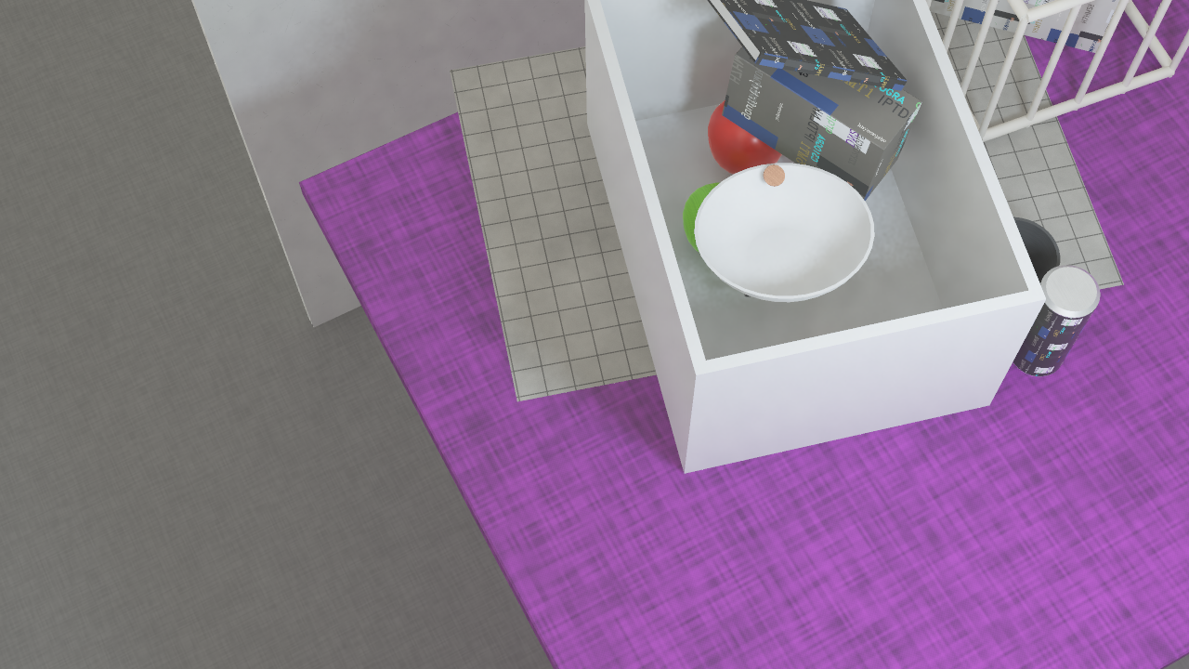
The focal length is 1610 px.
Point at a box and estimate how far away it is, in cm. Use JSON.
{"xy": [822, 120], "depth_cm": 147.4}
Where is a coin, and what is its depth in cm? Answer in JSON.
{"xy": [774, 175], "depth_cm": 147.9}
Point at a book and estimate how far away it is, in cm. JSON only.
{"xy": [808, 40], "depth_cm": 143.9}
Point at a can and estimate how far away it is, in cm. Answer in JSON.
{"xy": [1058, 320], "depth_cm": 144.0}
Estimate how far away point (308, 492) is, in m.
2.33
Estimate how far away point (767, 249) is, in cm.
147.0
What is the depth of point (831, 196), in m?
1.48
